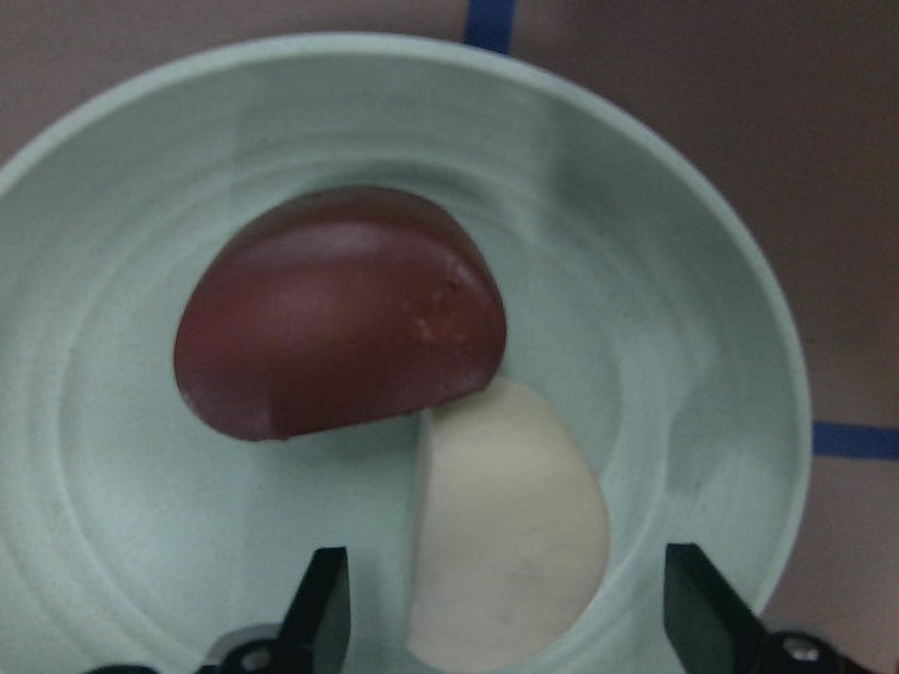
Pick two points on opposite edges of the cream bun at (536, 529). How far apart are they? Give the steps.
True size: about 4.0 cm
Edge pixels: (421, 520), (610, 535)
Apparent size = sqrt((610 - 421)^2 + (535 - 520)^2) = 190 px
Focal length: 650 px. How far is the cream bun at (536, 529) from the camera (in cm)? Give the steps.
Distance from the camera = focal length * true size / apparent size = 650 * 4.0 / 190 = 13.7 cm
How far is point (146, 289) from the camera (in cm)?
14.4
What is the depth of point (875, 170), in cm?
15.2
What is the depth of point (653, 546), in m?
0.174
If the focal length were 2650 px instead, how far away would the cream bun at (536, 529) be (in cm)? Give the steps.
Distance from the camera = focal length * true size / apparent size = 2650 * 4.0 / 190 = 55.8 cm
